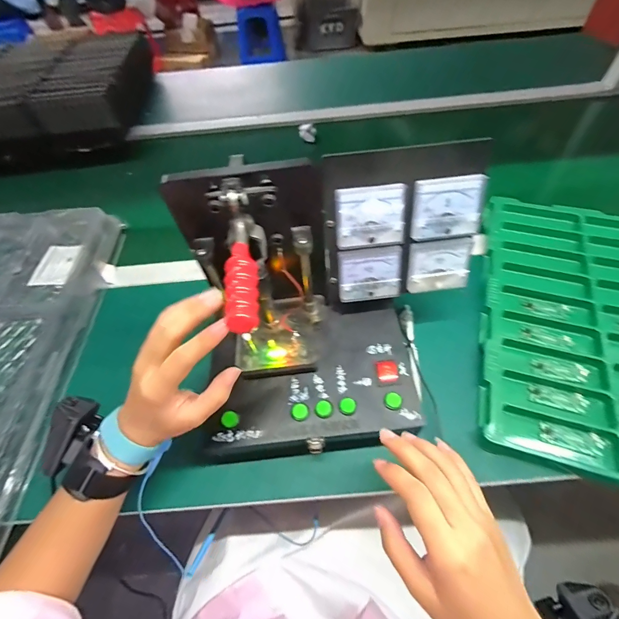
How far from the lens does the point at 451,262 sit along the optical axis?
0.357m

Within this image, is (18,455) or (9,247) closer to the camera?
(18,455)

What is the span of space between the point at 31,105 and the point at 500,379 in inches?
38.52

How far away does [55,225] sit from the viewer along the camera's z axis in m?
0.537

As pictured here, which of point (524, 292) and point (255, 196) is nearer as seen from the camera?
point (255, 196)

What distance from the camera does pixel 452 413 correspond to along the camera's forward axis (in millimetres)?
375

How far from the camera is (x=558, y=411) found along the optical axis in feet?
1.170

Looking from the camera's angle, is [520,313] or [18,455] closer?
[18,455]

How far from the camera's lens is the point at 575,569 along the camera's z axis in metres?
0.922

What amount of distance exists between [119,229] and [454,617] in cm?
63.0

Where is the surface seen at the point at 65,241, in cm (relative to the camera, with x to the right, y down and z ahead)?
(-40.3, -11.4, 55.1)

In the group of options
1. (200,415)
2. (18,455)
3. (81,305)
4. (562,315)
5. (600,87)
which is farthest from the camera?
(600,87)

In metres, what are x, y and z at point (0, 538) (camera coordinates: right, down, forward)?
(-0.302, 0.224, 0.335)

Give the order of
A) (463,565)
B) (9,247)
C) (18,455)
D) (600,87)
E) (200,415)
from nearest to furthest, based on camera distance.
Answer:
(463,565)
(200,415)
(18,455)
(9,247)
(600,87)

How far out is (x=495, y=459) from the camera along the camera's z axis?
13.66 inches

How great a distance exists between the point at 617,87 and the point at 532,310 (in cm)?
73.2

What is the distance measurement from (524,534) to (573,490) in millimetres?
612

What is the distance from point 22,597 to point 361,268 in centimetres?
39.1

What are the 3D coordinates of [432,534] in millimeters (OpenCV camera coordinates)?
(81, 147, 218)

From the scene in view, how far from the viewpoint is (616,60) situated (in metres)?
0.707

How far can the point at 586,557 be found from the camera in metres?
0.919

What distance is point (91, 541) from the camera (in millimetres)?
295

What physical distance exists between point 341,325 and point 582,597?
287 mm
